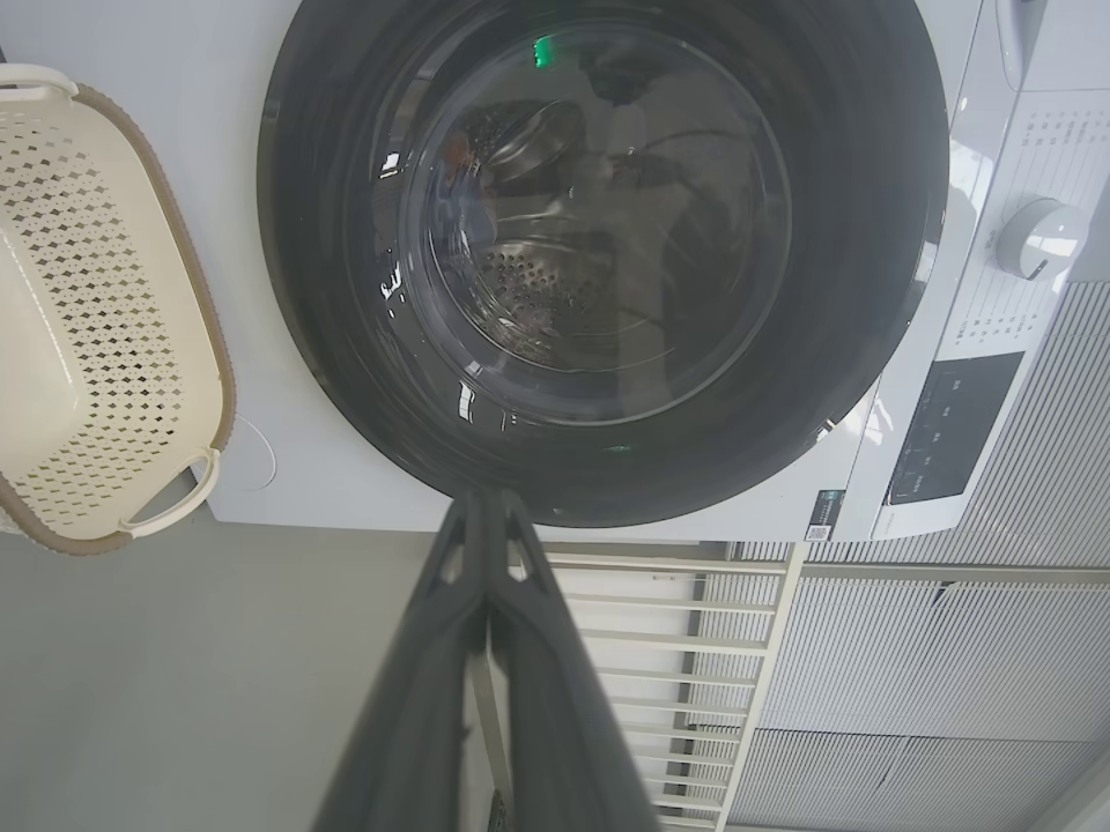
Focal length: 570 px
Determine whether the white knob at (1040,236) is narrower than 0.03 m.
no
Tell me the distance from the viewpoint to the door at (317,290). Roughly is fine. Reply in plain English.
Close to 0.42 m.
